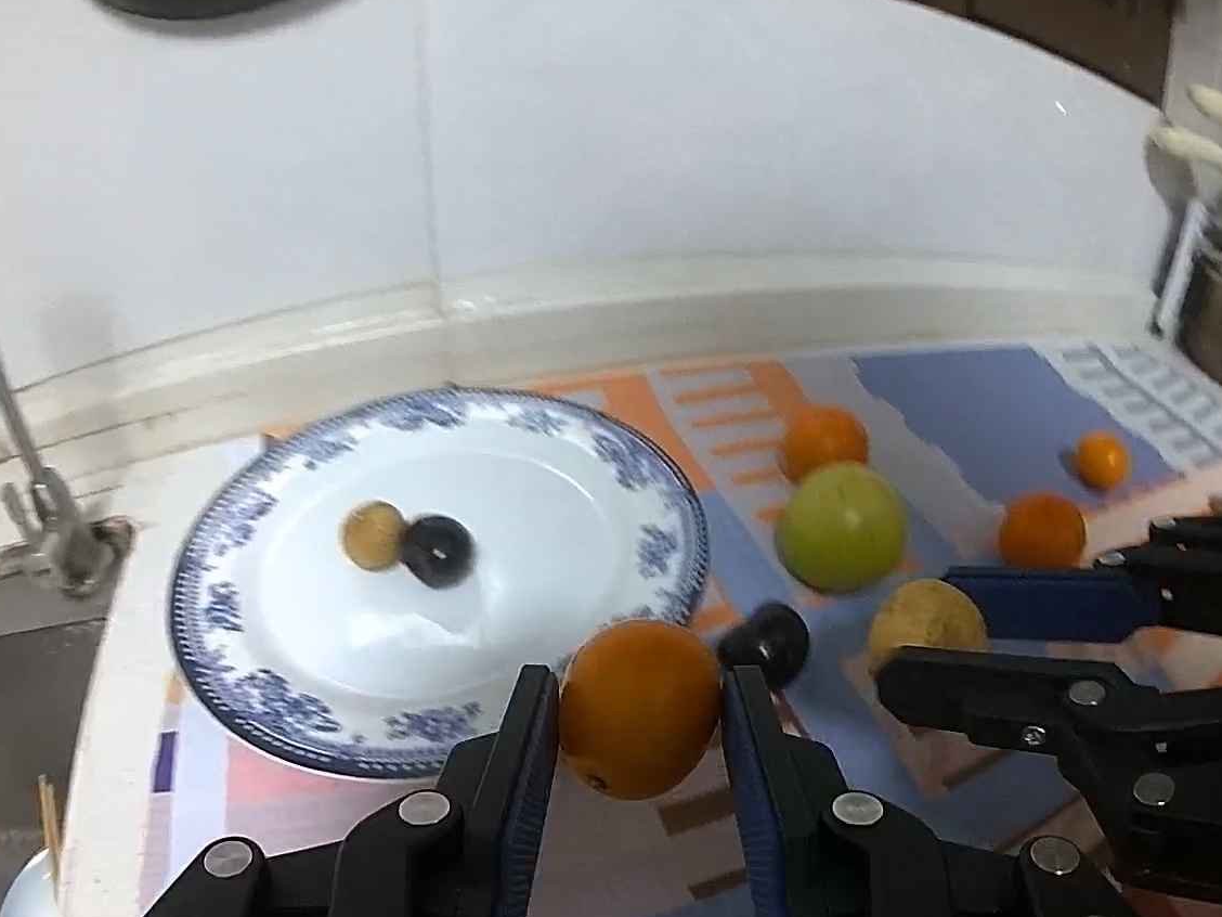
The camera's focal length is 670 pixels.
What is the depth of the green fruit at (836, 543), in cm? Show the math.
Physical size ≈ 4.8 cm
Edge pixels: (810, 585), (879, 475)
Size in the image = √((879 − 810)² + (585 − 475)²) = 130 px
Distance from the camera = focal length × physical size / size in the image = 670 × 4.8 / 130 = 24.7 cm
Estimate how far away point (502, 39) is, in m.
0.264
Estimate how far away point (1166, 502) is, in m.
0.308
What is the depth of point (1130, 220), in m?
0.473
